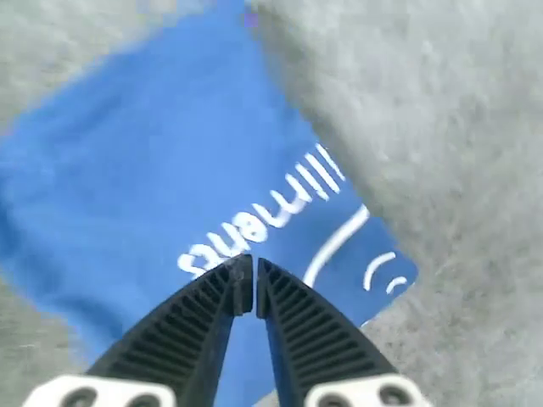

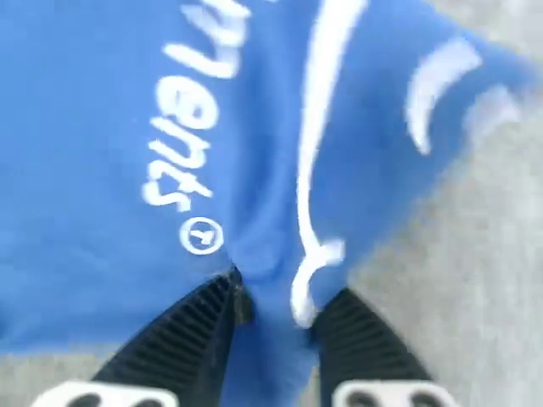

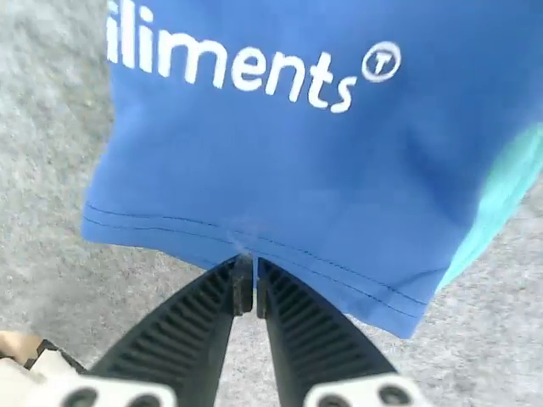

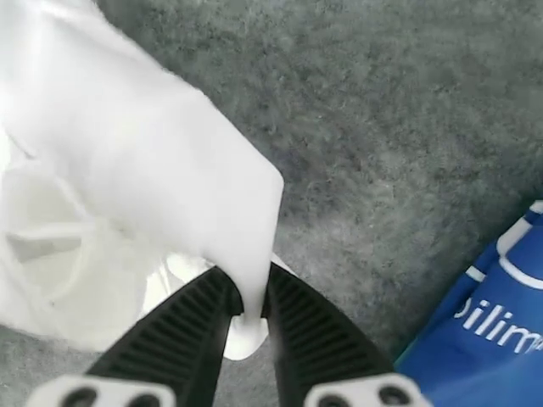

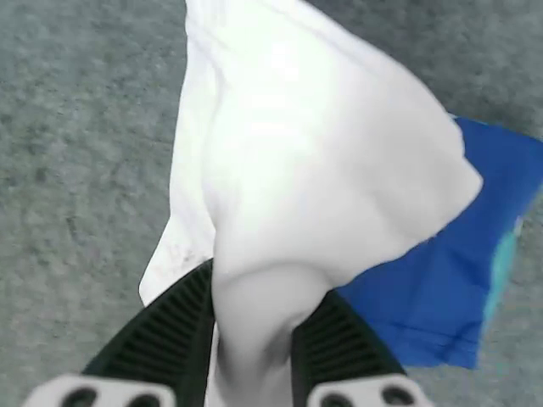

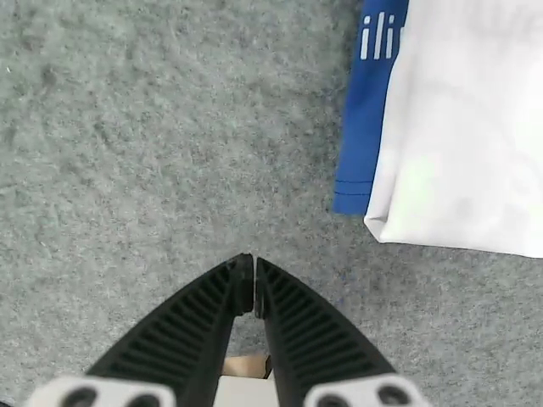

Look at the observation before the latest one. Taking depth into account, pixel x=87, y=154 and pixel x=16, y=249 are 3.1 inches apart.
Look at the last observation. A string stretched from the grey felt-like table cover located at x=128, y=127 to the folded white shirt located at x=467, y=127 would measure 6.7 inches.
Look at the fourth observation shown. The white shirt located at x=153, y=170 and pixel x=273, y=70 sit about 3.4 inches from each other.
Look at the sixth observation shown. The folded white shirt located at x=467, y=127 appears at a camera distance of 6.4 inches.
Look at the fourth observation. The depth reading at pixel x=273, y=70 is 7.4 inches.
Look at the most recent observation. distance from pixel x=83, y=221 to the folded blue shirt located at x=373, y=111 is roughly 7.1 inches
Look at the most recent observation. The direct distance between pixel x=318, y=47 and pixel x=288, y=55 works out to 0.6 inches.
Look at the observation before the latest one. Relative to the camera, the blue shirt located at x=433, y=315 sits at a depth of 9.9 inches.
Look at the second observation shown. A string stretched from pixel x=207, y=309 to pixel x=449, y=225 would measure 4.3 inches.
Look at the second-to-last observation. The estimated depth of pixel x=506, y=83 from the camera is 11.0 inches.
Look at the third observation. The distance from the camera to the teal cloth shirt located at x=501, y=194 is 5.7 inches.
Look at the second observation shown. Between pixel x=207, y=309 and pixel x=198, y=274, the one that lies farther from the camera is pixel x=198, y=274.
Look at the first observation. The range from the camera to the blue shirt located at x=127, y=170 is 6.8 inches.
